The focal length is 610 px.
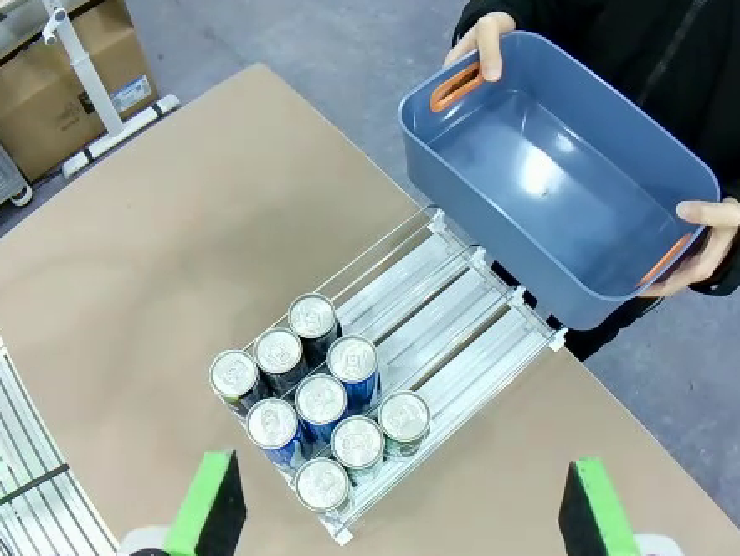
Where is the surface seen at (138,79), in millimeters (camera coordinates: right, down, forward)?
(-806, -692, 1918)

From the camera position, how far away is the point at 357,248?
0.817 meters

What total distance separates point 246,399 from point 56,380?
325mm

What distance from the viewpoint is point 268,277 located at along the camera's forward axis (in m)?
0.801

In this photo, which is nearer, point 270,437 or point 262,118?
point 270,437

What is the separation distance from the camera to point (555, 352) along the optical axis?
2.448ft

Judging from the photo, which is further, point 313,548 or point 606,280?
point 313,548

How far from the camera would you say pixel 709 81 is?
1.763 ft

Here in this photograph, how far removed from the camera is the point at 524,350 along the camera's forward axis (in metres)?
0.745

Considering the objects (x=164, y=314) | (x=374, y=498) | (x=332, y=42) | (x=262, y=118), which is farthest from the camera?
(x=332, y=42)

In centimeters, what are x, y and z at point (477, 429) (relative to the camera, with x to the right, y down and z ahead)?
(13.0, 18.3, 70.5)

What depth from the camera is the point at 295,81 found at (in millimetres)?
2112

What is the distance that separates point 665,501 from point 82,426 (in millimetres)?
755

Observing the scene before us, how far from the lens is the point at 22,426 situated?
0.843 m

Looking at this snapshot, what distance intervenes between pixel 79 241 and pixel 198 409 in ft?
1.082

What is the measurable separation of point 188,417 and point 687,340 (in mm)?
1576

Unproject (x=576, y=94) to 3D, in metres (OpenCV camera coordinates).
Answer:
(0.215, -0.194, 0.588)

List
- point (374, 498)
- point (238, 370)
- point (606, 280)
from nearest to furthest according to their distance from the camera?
point (606, 280)
point (238, 370)
point (374, 498)

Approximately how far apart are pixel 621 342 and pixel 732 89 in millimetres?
1321

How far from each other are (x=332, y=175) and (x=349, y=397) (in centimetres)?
36.9

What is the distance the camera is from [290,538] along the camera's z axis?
2.143 feet

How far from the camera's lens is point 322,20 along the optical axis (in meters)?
2.249

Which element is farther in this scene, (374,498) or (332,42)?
(332,42)
